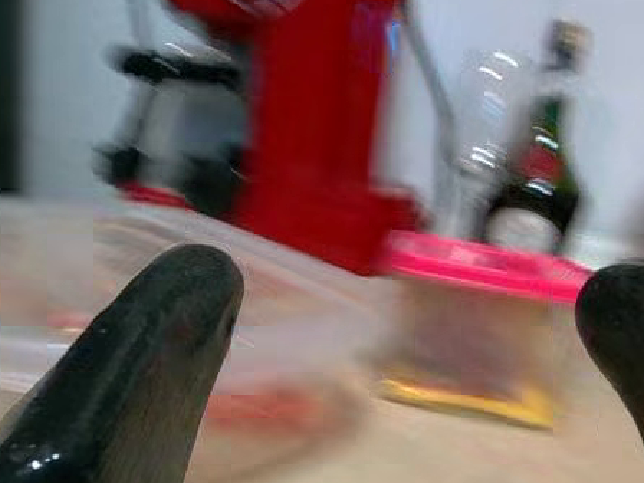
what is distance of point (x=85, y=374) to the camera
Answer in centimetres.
6 centimetres
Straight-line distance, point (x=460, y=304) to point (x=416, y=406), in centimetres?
5 centimetres
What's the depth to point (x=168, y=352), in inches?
3 inches
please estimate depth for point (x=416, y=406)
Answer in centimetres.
24 centimetres
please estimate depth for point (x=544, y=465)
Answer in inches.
8 inches
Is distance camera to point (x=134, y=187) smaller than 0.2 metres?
nope
